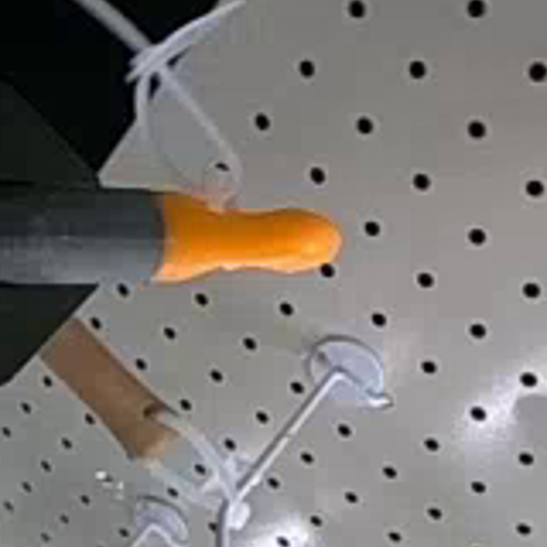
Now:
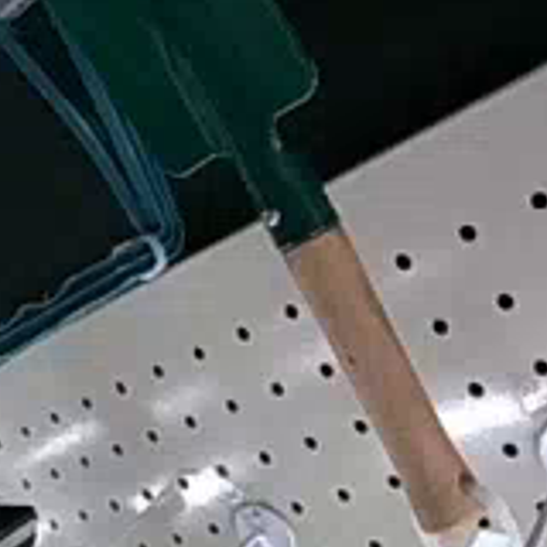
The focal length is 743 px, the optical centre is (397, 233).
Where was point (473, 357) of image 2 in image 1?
[235, 316]
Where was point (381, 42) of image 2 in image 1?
[64, 79]
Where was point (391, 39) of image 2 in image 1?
[70, 74]
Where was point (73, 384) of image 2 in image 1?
out of view
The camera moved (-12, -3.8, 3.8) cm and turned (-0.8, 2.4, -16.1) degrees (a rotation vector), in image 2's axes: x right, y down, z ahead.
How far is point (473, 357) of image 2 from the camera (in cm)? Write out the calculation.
Match in image 1: (235, 316)
Lens distortion: small
With the camera's turn undone = (235, 316) rotated by (0.8, -2.4, 16.1) degrees = (187, 253)
Disparity in x = 187 - 473 = -286 px
Pixels from centre = 187 - 397 = -210 px
Depth = (focal length * move right - pixels from centre * move ahead) / disparity = (743 * (-12) - (-210) * 3.8) / (-286) = (-8916 - (-798)) / (-286) = -8118 / (-286) = 28.4 cm
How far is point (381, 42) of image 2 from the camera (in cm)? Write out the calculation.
Match in image 1: (64, 79)
Lens distortion: small
With the camera's turn undone = (64, 79) rotated by (0.8, -2.4, 16.1) degrees = (84, -27)
Disparity in x = 84 - 381 = -297 px
Pixels from centre = 84 - 397 = -313 px
Depth = (focal length * move right - pixels from centre * move ahead) / disparity = (743 * (-12) - (-313) * 3.8) / (-297) = (-8916 - (-1189.4)) / (-297) = -7726.6 / (-297) = 26.0 cm
